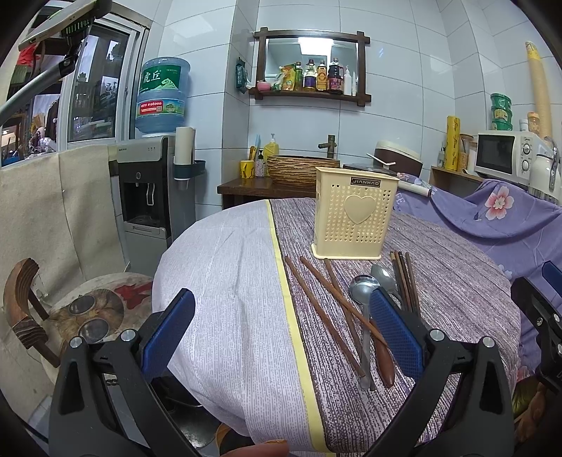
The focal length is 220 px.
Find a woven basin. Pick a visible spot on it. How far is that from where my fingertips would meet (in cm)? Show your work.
Where the fingertips would meet: at (280, 283), depth ≈ 13.1 cm
Woven basin: at (287, 170), depth ≈ 98.1 cm
Ahead = object depth − fingertip depth = 98.1 − 13.1 = 85.0 cm
Right of the fingertips ≈ 3.2 cm
Down from the fingertips ≈ -29.7 cm
Distance = √(ahead² + right² + down²) = √(85.0² + 3.2² + (-29.7)²) = 90.1 cm
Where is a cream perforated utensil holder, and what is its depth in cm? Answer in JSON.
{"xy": [354, 202], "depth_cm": 33.9}
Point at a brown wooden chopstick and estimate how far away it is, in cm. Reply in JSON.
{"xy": [313, 300], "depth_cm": 26.7}
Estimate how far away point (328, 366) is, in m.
0.172
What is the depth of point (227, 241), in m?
0.427
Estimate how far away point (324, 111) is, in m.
1.222
